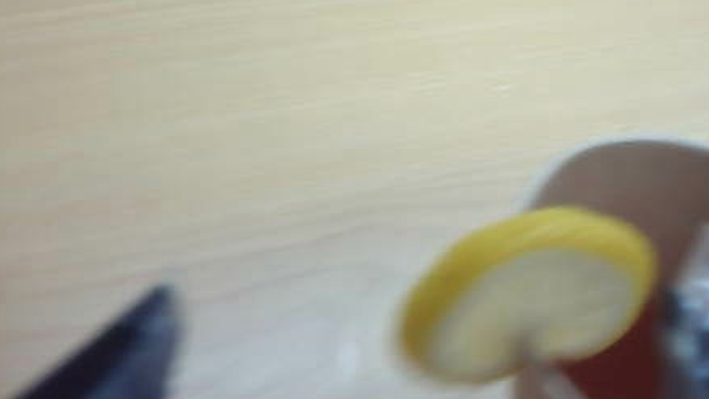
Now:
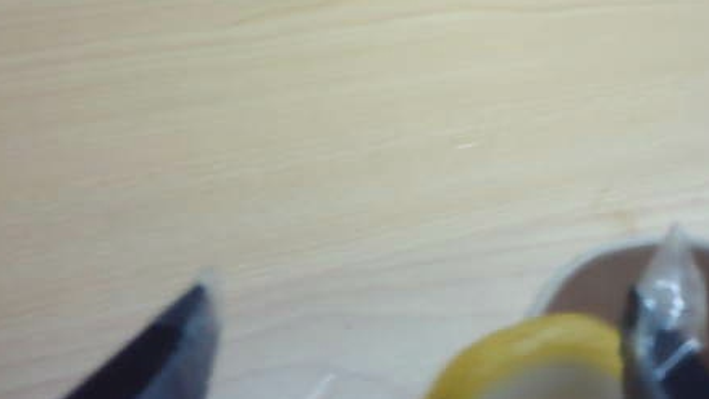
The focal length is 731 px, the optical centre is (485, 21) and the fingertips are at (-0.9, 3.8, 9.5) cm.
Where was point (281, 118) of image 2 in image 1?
[334, 62]
